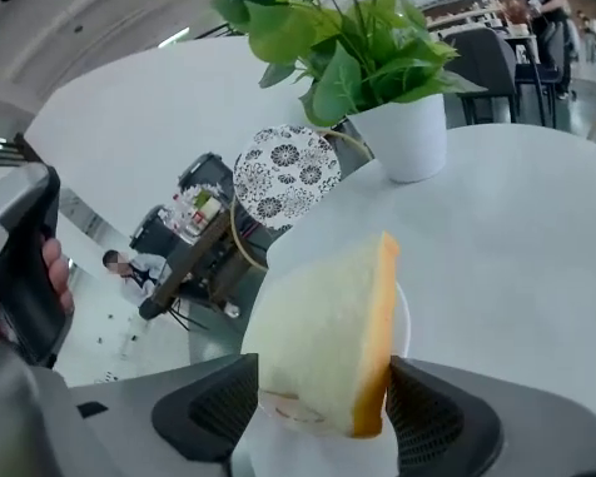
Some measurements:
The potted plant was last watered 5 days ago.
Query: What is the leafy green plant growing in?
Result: In a white pot
Query: Estimate how far the point at [455, 142] lies from the point at [279, 95] in the physical scene. In centimeters, please.
Result: Roughly 346.9 centimeters
Query: Checking: how far is the point at [200, 133] from my camera right now in centimeters?
Result: Roughly 237.5 centimeters
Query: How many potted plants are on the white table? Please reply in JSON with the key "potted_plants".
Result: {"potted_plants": 1}
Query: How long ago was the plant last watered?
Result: 5 days ago
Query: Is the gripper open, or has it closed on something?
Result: It is closed on a pale, bread-like slice with a golden edge.
